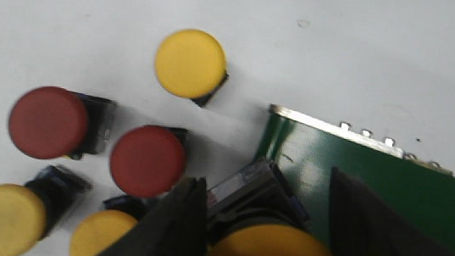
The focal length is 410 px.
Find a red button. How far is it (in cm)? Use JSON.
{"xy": [48, 120], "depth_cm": 21.4}
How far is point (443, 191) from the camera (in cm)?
24.1
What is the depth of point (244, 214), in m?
0.142
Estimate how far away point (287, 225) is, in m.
0.122
